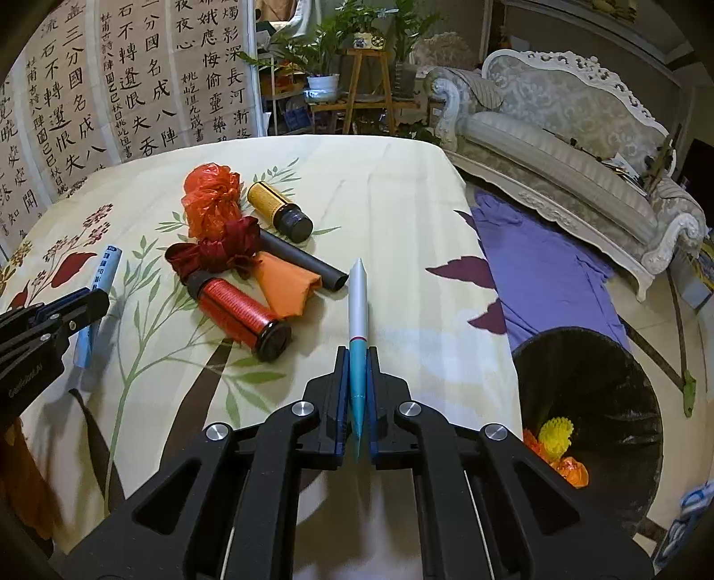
is point (543, 152) nearer to camera compared to point (312, 279)
No
Which is closer to the camera if you compare point (472, 292) and point (503, 258)?
point (472, 292)
How far is point (330, 339) from where the picture was taken? (Unit: millimetres) Number only.
139
Between point (515, 182) and point (392, 236), which is further from where the shot was taken?
point (515, 182)
I want to know how far point (503, 258) is from point (515, 182). (Unit: millimetres) Number only.
559
